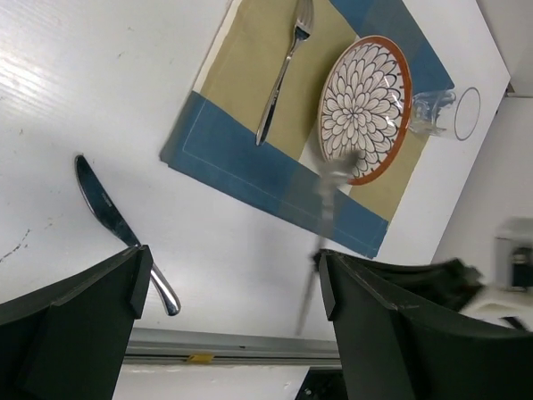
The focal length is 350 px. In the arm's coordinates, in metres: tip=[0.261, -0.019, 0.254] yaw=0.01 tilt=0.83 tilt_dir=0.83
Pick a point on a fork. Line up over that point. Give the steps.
Fork: at (305, 12)
Where the gripper would land: (92, 173)
Gap right in the picture ≈ 0.262 m
Gap up in the picture ≈ 0.169 m
Picture right, in the arm's axes = (cos(yaw), sin(yaw)) = (cos(0.01), sin(0.01)) = (1.000, 0.010)
Picture up, in the arm's axes = (-sin(yaw), cos(yaw)) = (-0.010, 1.000)
Move = gap right · picture right + gap up · picture up = 0.262 · (1.000, 0.010) + 0.169 · (-0.010, 1.000) = (0.260, 0.172) m
New position = tip + move = (0.261, -0.019) + (0.260, 0.172) = (0.521, 0.153) m
Length of the move = √(0.260² + 0.172²) = 0.312 m
Lined up before moving (within 0.02 m)? 0.312 ≥ 0.02, so no
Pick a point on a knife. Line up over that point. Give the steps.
Knife: at (95, 195)
Where the gripper would land: (92, 173)
Gap right in the picture ≈ 0.001 m
Gap up in the picture ≈ -0.023 m
Picture right, in the arm's axes = (cos(yaw), sin(yaw)) = (cos(0.01), sin(0.01)) = (1.000, 0.010)
Picture up, in the arm's axes = (-sin(yaw), cos(yaw)) = (-0.010, 1.000)
Move = gap right · picture right + gap up · picture up = 0.001 · (1.000, 0.010) + (-0.023) · (-0.010, 1.000) = (0.001, -0.023) m
New position = tip + move = (0.261, -0.019) + (0.001, -0.023) = (0.262, -0.042) m
Length of the move = √(0.001² + (-0.023)²) = 0.023 m
Lined up before moving (within 0.02 m)? 0.023 ≥ 0.02, so no
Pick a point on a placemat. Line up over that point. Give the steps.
Placemat: at (210, 146)
Where the gripper would land: (92, 173)
Gap right in the picture ≈ 0.129 m
Gap up in the picture ≈ 0.016 m
Picture right, in the arm's axes = (cos(yaw), sin(yaw)) = (cos(0.01), sin(0.01)) = (1.000, 0.010)
Picture up, in the arm's axes = (-sin(yaw), cos(yaw)) = (-0.010, 1.000)
Move = gap right · picture right + gap up · picture up = 0.129 · (1.000, 0.010) + 0.016 · (-0.010, 1.000) = (0.129, 0.017) m
New position = tip + move = (0.261, -0.019) + (0.129, 0.017) = (0.390, -0.002) m
Length of the move = √(0.129² + 0.017²) = 0.130 m
Lined up before moving (within 0.02 m)? 0.130 ≥ 0.02, so no
